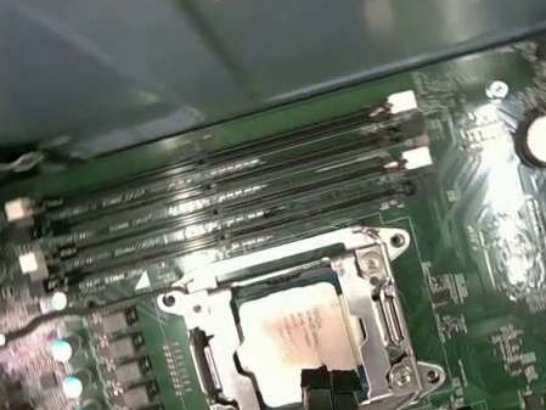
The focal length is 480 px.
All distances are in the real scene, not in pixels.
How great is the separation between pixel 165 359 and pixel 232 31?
14.2cm

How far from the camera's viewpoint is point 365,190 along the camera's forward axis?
0.19m

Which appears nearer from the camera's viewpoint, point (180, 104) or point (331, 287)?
point (180, 104)

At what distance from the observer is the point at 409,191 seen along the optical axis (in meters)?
0.19

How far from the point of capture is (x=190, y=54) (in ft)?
0.38

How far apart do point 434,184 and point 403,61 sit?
49 mm

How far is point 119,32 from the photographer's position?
96mm

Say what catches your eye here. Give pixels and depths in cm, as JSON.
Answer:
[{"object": "cpu", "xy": [291, 332], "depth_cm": 18.7}]

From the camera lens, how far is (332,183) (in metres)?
0.19

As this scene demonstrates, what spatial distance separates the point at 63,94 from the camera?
0.13 metres

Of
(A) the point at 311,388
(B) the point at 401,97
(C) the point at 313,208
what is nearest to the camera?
(A) the point at 311,388

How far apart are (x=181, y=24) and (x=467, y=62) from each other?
129 millimetres

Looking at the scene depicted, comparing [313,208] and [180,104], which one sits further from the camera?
[313,208]

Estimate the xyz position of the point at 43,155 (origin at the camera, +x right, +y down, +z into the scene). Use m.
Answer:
(-0.086, -0.019, 0.184)

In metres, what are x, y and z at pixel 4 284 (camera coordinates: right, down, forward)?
(-0.112, 0.033, 0.207)

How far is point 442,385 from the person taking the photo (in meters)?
0.19

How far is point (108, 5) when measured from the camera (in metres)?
0.08

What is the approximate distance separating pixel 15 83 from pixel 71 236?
3.78 inches
